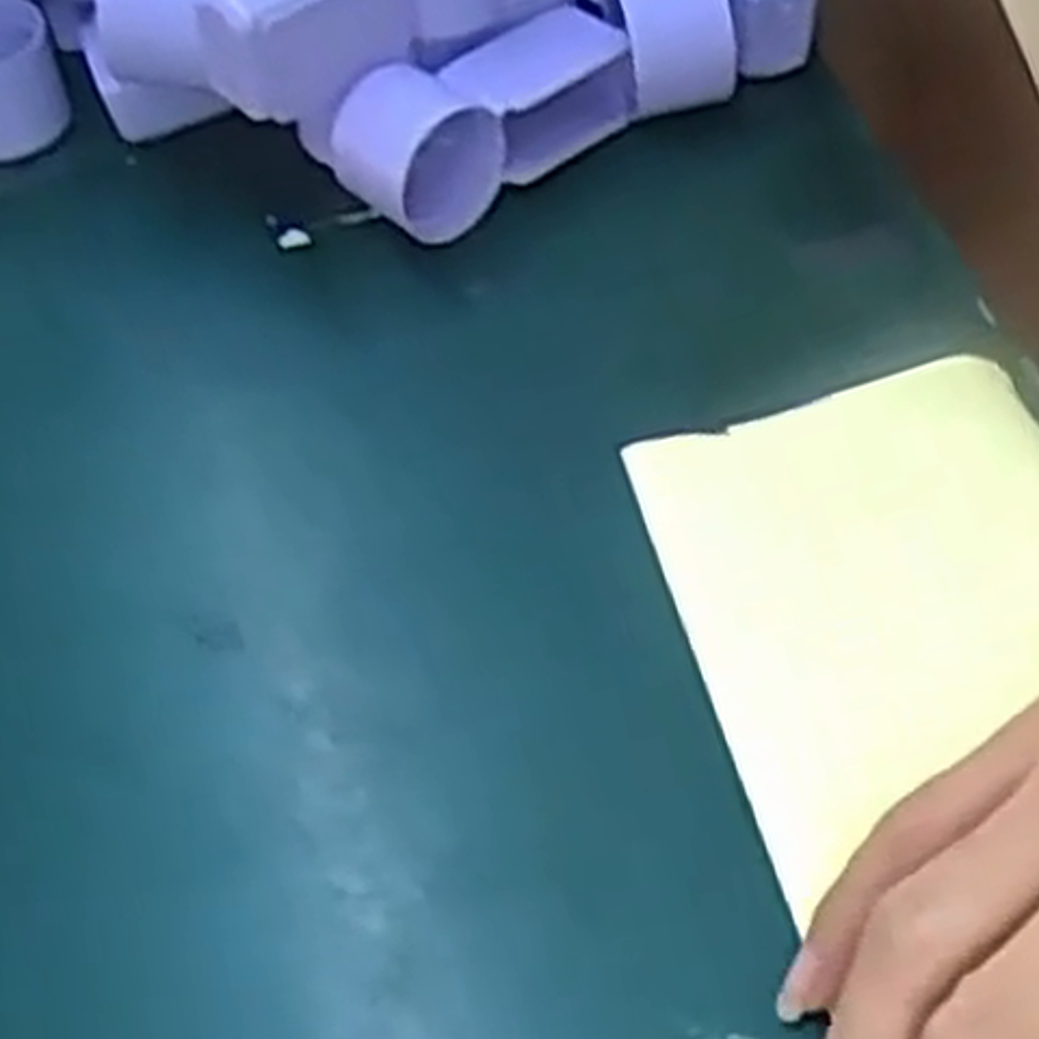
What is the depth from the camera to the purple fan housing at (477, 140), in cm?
45.9
